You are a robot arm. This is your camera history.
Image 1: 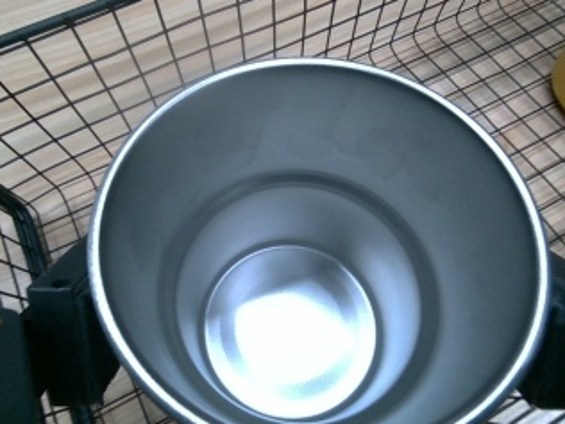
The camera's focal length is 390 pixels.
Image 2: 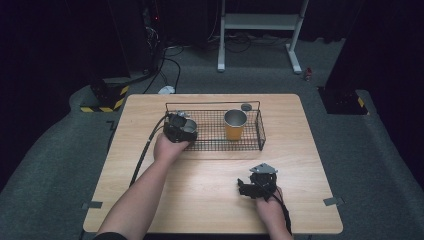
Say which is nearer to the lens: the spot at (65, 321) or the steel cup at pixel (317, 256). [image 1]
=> the spot at (65, 321)
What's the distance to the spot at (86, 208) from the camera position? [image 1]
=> 6.4 inches
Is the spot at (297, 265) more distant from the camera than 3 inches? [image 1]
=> yes
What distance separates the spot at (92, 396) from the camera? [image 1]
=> 2.6 inches
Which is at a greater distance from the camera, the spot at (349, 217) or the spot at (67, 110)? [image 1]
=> the spot at (67, 110)
